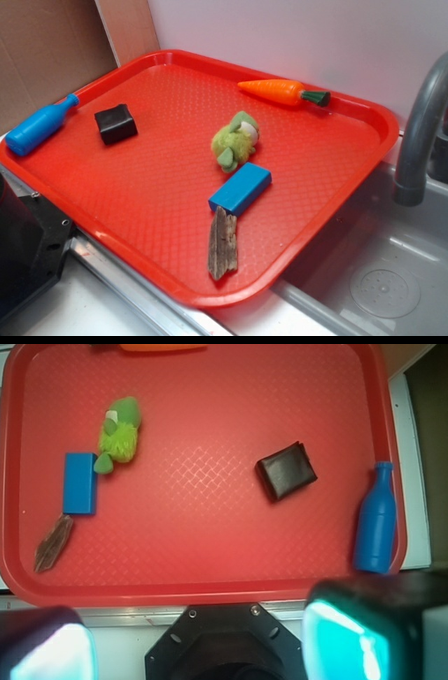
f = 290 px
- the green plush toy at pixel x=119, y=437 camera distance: 10 inches.
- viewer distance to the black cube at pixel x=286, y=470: 11 inches.
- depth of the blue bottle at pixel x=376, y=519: 11 inches.
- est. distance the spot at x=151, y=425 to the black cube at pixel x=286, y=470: 6 inches.
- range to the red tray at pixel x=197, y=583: 11 inches.
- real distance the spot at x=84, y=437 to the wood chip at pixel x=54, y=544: 5 inches.
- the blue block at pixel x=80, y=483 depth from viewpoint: 11 inches.
